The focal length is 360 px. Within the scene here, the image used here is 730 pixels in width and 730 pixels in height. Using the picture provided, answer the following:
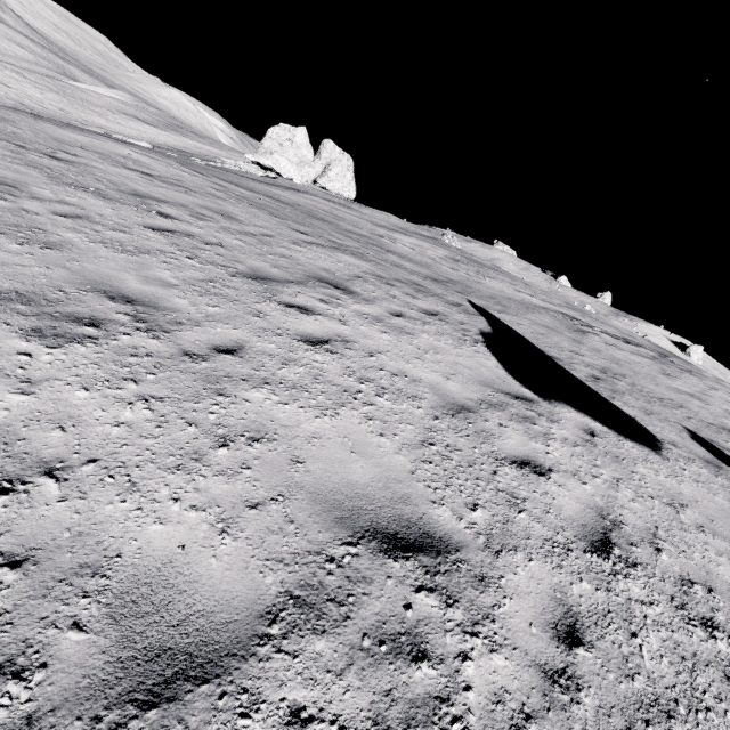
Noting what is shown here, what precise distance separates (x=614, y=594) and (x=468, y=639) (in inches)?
68.5

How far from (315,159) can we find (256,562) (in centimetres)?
5794

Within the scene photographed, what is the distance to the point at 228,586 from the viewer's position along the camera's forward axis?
7.18 feet

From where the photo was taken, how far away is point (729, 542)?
15.6 feet

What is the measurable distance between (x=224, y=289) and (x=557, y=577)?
18.0 ft

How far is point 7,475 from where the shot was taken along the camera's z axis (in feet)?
7.45

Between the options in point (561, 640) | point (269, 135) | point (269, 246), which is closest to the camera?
point (561, 640)

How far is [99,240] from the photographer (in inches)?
217

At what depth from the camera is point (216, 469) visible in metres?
2.85

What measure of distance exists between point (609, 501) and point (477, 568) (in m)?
2.67

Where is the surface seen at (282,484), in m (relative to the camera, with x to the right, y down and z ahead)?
(-0.67, 0.96, 2.95)

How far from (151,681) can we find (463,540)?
2.34 metres

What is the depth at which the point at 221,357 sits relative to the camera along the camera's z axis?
4102 mm

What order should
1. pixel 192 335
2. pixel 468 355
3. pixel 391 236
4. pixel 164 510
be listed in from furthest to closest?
pixel 391 236, pixel 468 355, pixel 192 335, pixel 164 510

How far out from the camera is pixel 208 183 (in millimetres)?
12000

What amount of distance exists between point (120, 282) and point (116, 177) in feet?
19.8

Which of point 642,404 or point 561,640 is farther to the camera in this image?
point 642,404

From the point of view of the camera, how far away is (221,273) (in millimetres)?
6141

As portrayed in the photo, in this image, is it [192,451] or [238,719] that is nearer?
[238,719]

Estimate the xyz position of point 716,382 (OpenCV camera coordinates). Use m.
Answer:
(16.09, 0.81, 16.69)

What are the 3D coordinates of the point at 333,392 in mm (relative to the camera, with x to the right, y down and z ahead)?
(-372, 331, 4324)

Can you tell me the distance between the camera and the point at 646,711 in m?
2.46

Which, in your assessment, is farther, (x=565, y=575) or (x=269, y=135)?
(x=269, y=135)
